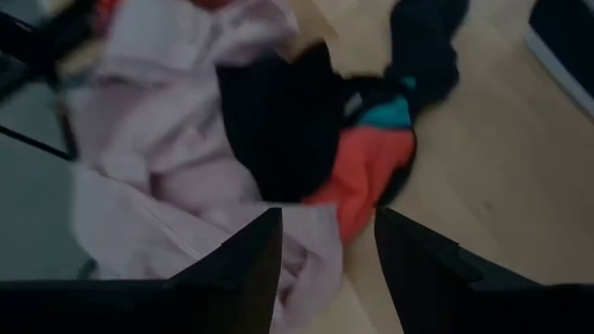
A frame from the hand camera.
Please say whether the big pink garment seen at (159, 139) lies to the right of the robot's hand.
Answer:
no
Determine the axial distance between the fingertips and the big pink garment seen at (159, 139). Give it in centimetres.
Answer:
17
